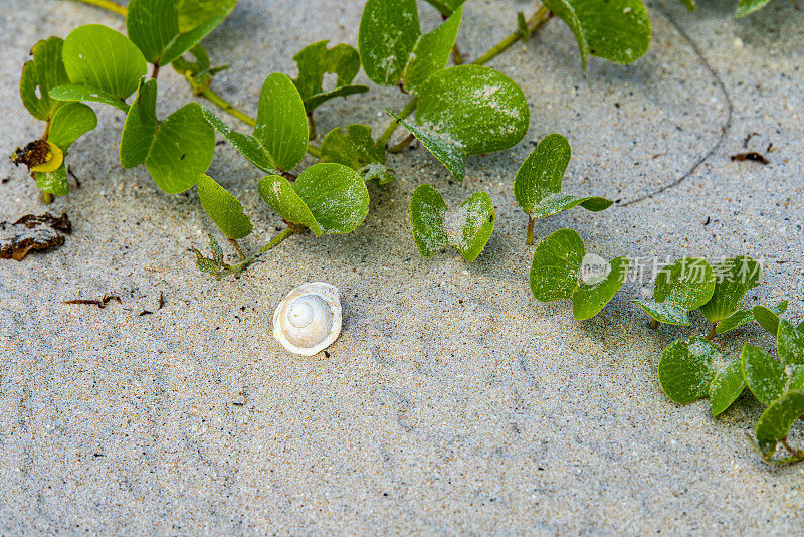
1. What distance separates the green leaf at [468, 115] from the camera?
54.8 cm
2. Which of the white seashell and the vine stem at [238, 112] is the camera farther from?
the vine stem
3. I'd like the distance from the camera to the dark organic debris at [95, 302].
52.3 cm
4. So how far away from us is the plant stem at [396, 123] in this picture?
55.7 cm
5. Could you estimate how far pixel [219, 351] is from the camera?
50.7 cm
